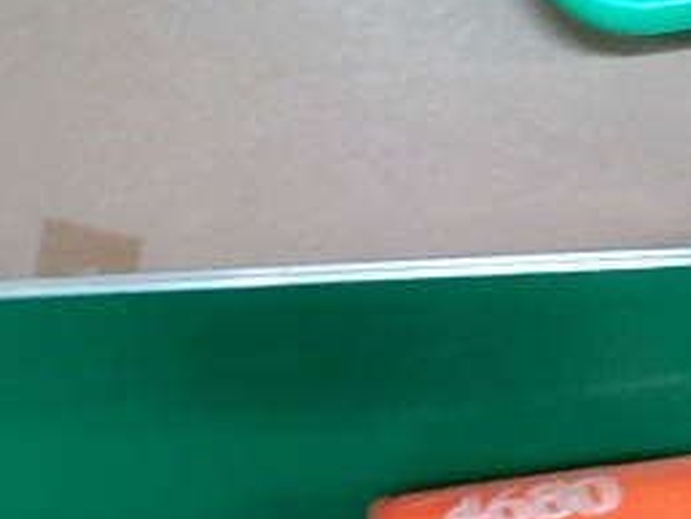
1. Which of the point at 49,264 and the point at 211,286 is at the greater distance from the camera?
the point at 49,264
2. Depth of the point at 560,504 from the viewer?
8.3 in
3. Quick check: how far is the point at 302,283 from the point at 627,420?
3.1 in
